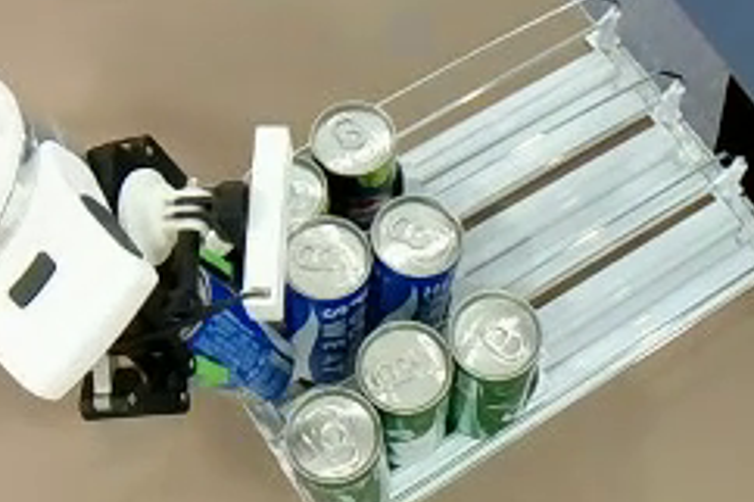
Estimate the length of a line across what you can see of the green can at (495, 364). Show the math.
True size ≈ 4.3 cm
Opposite edges: (456, 364), (537, 364)
Size in pixels = 537 - 456 = 81 px
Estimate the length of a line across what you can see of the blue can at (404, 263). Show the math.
True size ≈ 4.5 cm
Opposite edges: (375, 263), (456, 263)
Size in pixels = 456 - 375 = 81 px
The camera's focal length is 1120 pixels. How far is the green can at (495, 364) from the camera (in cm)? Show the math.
Distance from the camera = focal length * true size / size in pixels = 1120 * 4.3 / 81 = 59.5 cm
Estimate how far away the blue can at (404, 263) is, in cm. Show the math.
Distance from the camera = focal length * true size / size in pixels = 1120 * 4.5 / 81 = 62.2 cm
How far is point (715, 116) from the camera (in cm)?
186.7
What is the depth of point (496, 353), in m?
0.600
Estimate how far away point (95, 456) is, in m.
0.702
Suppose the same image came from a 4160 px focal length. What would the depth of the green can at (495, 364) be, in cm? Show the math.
Distance from the camera = focal length * true size / size in pixels = 4160 * 4.3 / 81 = 220.8 cm
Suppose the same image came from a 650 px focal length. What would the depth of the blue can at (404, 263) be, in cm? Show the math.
Distance from the camera = focal length * true size / size in pixels = 650 * 4.5 / 81 = 36.1 cm
